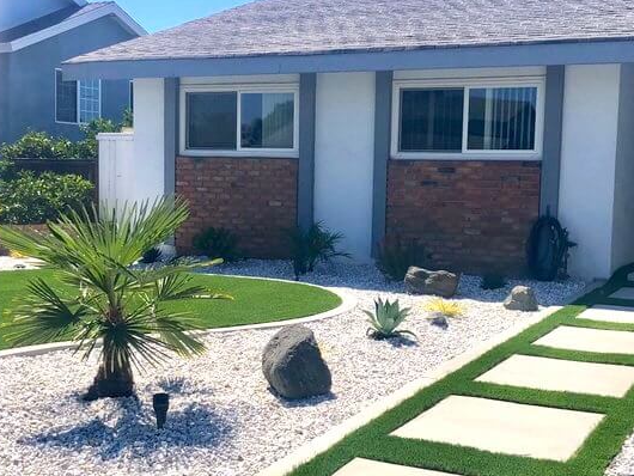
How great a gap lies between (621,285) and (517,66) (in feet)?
9.46

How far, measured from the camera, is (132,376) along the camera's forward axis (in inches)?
256

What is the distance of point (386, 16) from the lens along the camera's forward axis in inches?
574

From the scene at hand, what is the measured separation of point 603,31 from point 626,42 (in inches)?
23.3

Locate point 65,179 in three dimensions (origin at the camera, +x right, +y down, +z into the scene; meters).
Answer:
(-4.18, -0.96, 16.41)

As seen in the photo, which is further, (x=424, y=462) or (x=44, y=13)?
(x=44, y=13)

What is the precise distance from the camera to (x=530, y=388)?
674 cm

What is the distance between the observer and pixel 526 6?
13751mm

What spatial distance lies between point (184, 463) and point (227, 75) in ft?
29.4

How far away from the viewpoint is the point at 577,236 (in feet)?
38.8

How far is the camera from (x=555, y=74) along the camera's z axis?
38.4 ft

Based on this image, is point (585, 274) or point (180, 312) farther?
point (585, 274)

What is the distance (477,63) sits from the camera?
11.5 m

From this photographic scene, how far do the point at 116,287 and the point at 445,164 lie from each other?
7049 millimetres

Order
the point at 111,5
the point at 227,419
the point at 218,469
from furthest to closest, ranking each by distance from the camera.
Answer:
the point at 111,5
the point at 227,419
the point at 218,469

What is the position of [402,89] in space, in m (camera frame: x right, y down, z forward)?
(1.13, -1.95, 12.82)

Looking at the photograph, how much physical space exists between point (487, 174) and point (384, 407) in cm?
649

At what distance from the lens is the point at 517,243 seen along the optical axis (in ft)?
39.5

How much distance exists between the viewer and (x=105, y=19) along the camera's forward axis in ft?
77.9

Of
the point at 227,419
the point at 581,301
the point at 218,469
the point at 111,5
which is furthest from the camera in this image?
the point at 111,5

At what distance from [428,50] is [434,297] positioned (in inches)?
121

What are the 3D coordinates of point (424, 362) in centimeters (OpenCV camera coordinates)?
(85, 99, 766)

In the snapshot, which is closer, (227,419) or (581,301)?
(227,419)
